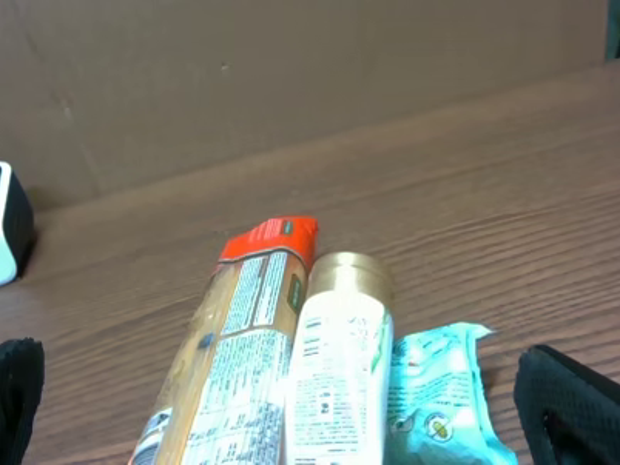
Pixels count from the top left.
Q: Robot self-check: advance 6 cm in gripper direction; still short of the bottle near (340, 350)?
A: yep
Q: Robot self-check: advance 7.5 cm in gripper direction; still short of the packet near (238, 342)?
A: yep
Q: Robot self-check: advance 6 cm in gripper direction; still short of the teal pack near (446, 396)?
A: yep
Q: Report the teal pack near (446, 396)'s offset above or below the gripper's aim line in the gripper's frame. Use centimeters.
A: 11.9 cm down
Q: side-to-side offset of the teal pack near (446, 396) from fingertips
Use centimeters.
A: 7.9 cm right
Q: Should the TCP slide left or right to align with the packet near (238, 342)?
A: left
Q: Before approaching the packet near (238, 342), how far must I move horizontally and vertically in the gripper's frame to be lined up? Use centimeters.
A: 2.3 cm left / 11.8 cm down
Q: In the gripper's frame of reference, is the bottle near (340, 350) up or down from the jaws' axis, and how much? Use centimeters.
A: 9.5 cm down
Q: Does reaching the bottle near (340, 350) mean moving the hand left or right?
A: right
